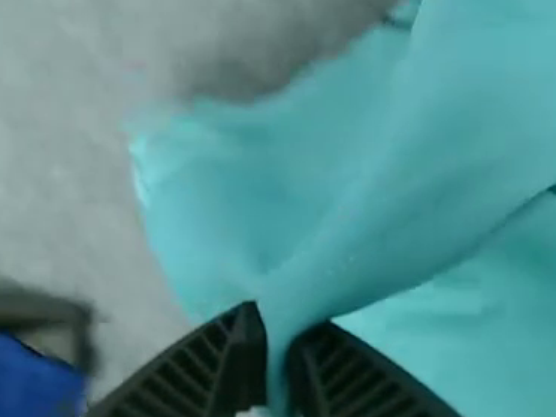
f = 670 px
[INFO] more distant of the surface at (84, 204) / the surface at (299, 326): The surface at (84, 204).
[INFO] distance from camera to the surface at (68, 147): 35 cm.
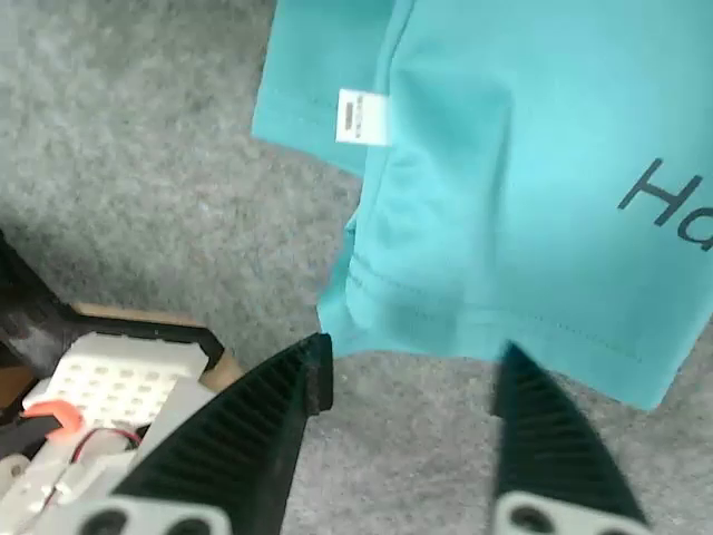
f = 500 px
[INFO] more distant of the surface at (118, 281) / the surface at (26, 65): The surface at (118, 281).
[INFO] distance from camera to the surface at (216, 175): 18 cm.
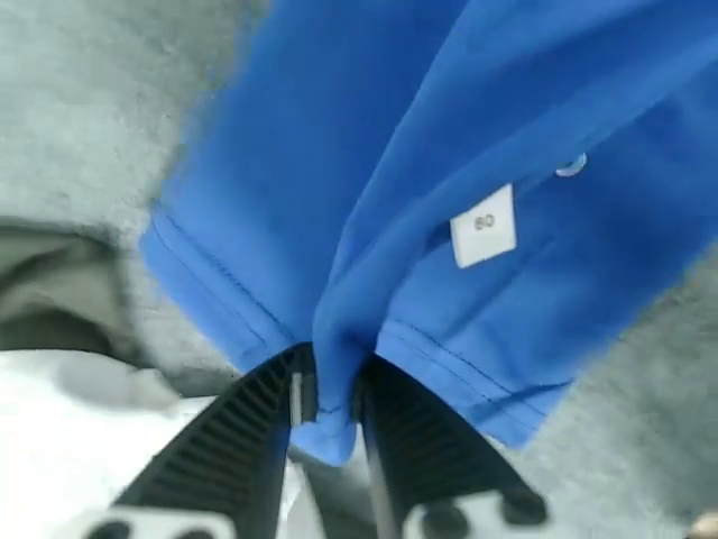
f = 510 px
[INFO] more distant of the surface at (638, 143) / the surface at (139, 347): The surface at (139, 347).
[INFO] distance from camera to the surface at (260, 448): 9 cm.
